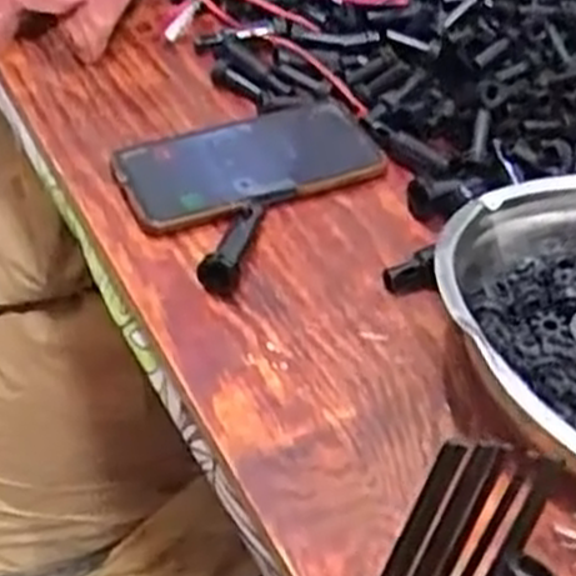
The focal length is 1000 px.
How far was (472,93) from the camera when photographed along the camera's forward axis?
2.180 feet

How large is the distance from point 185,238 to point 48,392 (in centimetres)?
55.5

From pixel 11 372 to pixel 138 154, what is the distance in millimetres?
539

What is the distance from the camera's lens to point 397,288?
0.570 meters

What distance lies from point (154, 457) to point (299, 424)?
26.41 inches

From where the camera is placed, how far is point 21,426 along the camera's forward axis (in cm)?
112.9

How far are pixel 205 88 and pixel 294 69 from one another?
64 millimetres

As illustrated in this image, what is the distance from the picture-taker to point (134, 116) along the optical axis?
0.681m

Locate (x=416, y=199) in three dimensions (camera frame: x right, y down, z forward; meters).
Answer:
(0.077, -0.054, 0.606)

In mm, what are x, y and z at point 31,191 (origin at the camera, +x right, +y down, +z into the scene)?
(-247, -93, 948)

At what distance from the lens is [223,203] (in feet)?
1.995

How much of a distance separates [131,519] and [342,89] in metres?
0.707

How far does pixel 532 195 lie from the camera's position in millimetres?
569

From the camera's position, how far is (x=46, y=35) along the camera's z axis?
2.371 ft

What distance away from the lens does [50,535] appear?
123.3 centimetres

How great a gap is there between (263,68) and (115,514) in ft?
2.266

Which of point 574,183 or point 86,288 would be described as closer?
point 574,183

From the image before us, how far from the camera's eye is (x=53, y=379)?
1.069 meters

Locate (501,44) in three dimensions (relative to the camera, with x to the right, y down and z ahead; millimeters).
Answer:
(143, -164, 675)

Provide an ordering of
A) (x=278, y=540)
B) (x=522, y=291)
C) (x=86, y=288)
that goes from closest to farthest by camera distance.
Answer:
1. (x=278, y=540)
2. (x=522, y=291)
3. (x=86, y=288)

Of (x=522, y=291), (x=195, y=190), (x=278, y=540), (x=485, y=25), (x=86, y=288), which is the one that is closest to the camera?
(x=278, y=540)

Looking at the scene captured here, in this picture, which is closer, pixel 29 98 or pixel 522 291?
pixel 522 291
